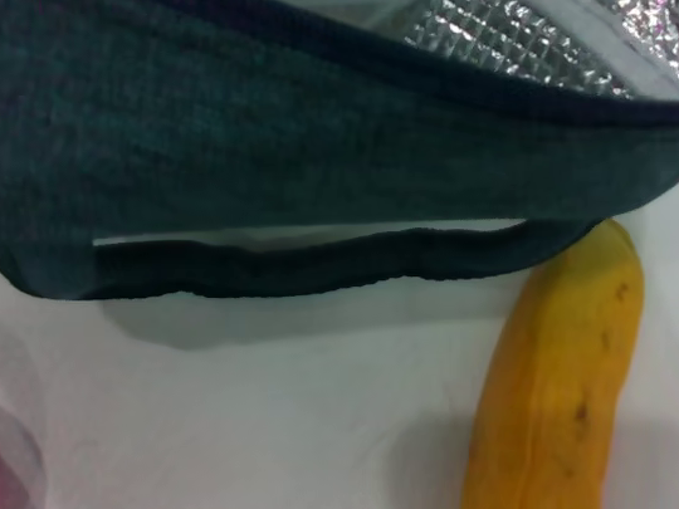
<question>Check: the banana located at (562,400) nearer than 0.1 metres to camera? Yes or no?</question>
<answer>No</answer>
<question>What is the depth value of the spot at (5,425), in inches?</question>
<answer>7.9 inches</answer>
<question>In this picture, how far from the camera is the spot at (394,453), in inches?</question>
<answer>8.8 inches</answer>
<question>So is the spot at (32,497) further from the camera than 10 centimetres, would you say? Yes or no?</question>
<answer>Yes</answer>
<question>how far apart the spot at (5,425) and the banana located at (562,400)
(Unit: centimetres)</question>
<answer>14.9 centimetres</answer>
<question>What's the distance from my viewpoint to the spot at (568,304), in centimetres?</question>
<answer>22.7 centimetres</answer>
